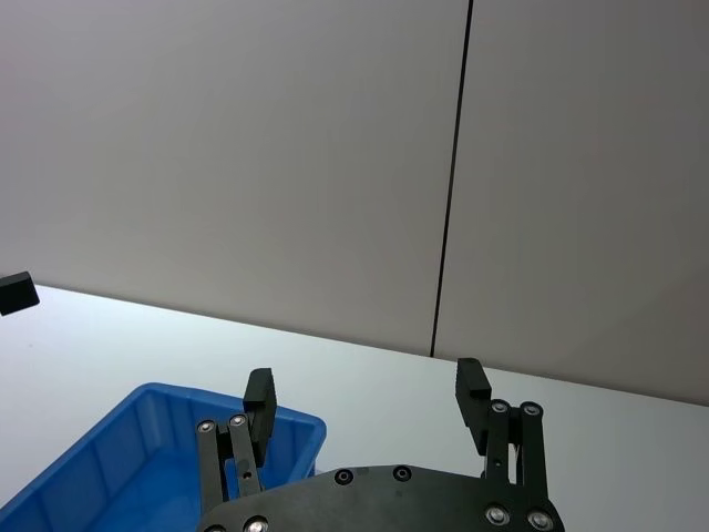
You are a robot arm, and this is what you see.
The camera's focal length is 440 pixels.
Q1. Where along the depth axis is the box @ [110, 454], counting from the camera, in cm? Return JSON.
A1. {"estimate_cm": 35.1}

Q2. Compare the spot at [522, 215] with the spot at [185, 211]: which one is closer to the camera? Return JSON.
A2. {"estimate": "spot at [522, 215]"}

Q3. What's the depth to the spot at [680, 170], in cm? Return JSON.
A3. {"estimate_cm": 41.4}

